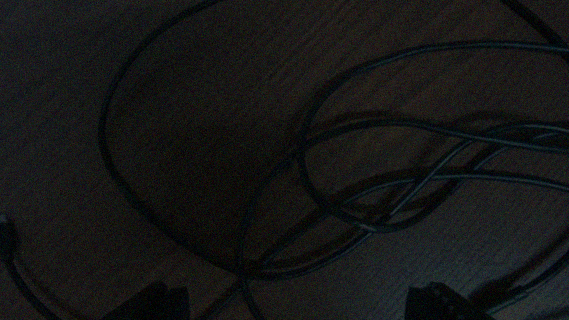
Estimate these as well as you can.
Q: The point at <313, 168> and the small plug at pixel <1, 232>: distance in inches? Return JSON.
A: {"value_in": 8.1}
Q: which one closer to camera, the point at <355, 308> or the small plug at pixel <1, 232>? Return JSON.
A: {"value": "point at <355, 308>"}
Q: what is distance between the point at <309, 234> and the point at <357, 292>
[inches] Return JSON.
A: {"value_in": 1.6}
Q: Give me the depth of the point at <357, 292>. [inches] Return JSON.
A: {"value_in": 8.1}
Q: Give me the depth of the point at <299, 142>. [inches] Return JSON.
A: {"value_in": 8.8}
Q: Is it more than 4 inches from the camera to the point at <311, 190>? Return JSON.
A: {"value": true}
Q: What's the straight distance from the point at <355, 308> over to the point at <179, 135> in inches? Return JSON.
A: {"value_in": 5.9}
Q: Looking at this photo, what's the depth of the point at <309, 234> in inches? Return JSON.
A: {"value_in": 8.6}
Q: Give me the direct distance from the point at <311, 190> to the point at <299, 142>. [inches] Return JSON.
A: {"value_in": 1.2}
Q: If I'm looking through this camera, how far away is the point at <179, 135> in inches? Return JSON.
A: {"value_in": 9.6}
